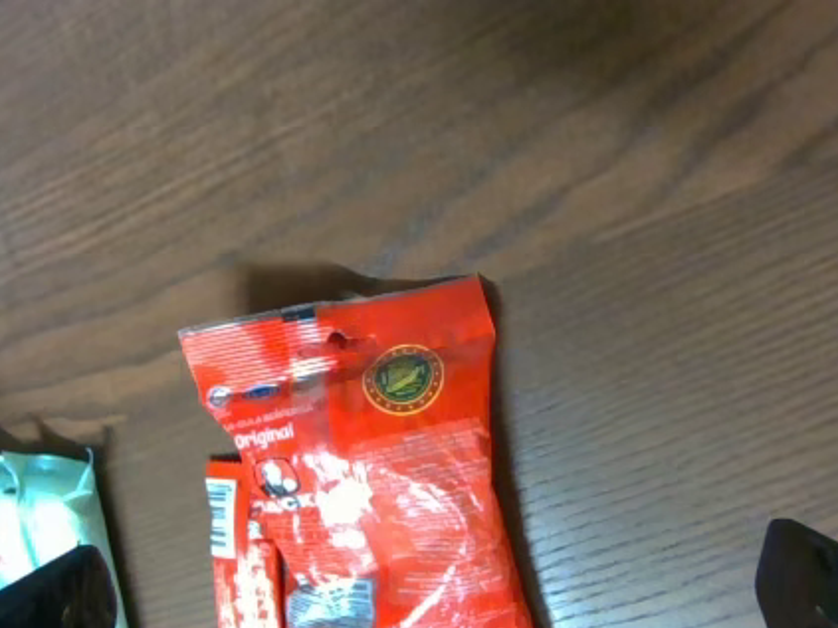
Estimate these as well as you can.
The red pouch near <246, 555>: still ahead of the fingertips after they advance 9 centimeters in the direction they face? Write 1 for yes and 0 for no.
1
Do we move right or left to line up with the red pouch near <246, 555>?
Left
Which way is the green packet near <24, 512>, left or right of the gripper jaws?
Left
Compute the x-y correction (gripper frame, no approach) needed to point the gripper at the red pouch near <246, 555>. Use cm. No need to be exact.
Left 7 centimeters, down 12 centimeters
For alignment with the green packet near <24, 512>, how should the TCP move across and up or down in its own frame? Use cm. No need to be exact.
Left 17 centimeters, down 11 centimeters
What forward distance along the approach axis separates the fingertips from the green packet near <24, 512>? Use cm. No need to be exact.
15 centimeters
